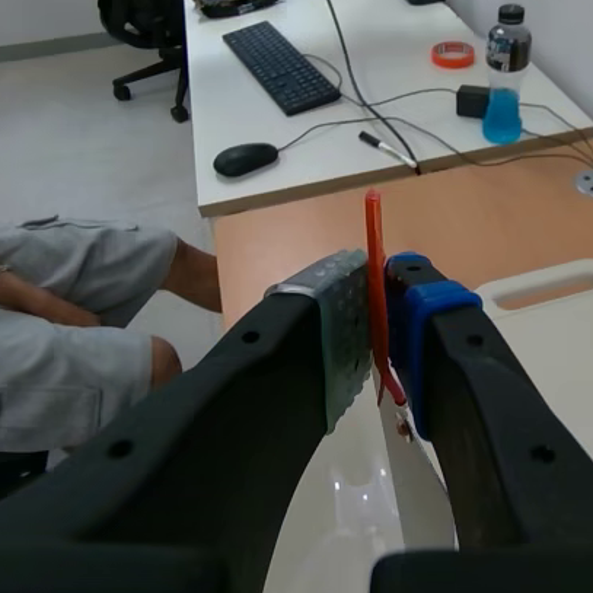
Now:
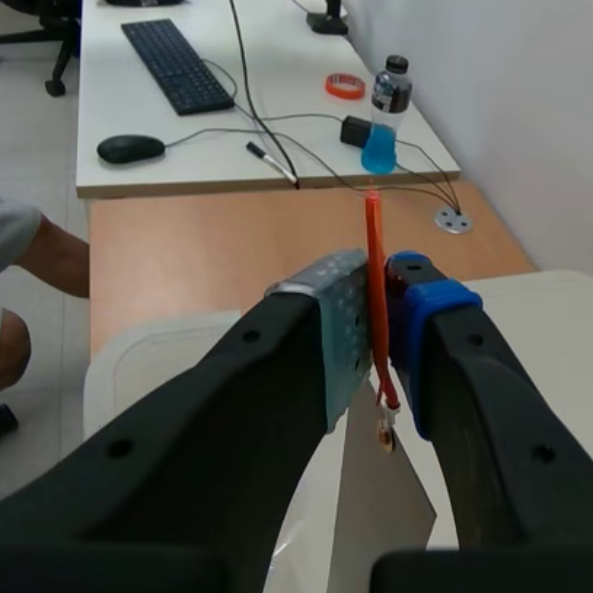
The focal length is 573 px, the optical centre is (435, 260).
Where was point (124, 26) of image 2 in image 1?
[225, 37]
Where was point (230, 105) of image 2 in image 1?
[337, 96]
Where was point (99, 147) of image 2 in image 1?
[215, 163]
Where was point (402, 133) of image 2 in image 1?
[525, 94]
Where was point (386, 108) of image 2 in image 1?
[505, 67]
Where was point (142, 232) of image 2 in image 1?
[266, 244]
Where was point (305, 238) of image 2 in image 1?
[435, 227]
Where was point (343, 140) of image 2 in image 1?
[460, 113]
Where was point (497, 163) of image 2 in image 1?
out of view
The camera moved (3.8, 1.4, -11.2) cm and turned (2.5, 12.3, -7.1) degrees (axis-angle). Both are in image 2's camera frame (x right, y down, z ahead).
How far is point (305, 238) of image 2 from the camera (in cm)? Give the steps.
In image 1: (435, 227)
Lens distortion: small
Without the rotation = (435, 227) rotated by (-2.5, -12.3, 7.1) degrees = (313, 244)
Parallax in x = 313 - 305 = 8 px, too small to triangulate
Estimated depth ≈ 93.8 cm
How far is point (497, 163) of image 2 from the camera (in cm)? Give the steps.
In image 1: out of view, so can't triangulate
Estimated depth ≈ 110.1 cm
